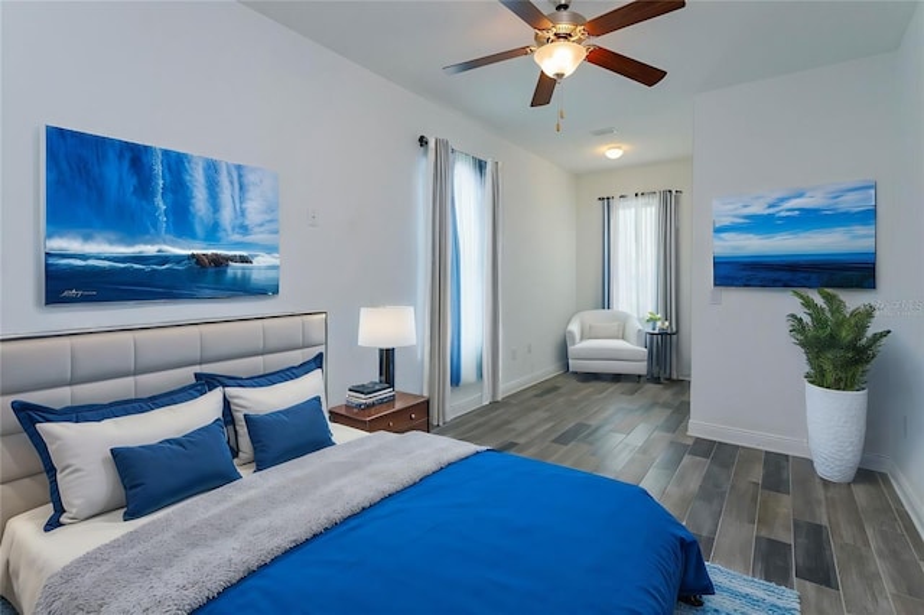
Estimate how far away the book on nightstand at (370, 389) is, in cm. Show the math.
Opposite edges: (348, 391), (390, 384)
Real size ≈ 27.3 cm
Apparent size = √((390 − 348)² + (391 − 384)²) = 43 px
Focal length ≈ 470 px
Depth = focal length × real size / apparent size = 470 × 27.3 / 43 = 298.4 cm
